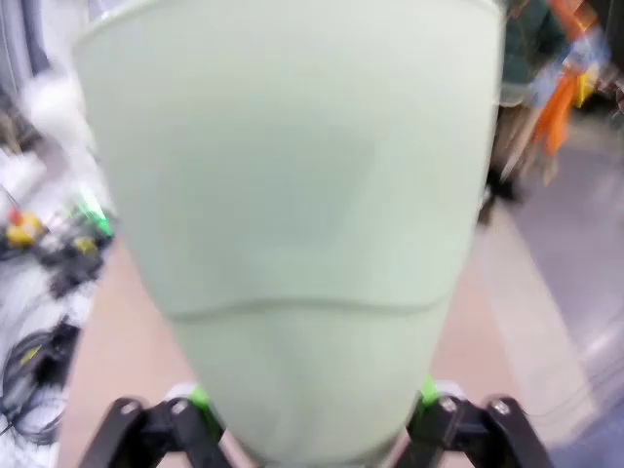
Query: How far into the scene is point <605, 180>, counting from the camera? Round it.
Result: 249 centimeters
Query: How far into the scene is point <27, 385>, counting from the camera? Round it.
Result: 44 centimeters
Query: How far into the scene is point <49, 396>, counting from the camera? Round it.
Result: 47 centimeters
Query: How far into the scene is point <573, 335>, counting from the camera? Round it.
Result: 139 centimeters
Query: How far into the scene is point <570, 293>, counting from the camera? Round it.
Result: 158 centimeters
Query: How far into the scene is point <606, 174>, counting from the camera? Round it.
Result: 258 centimeters
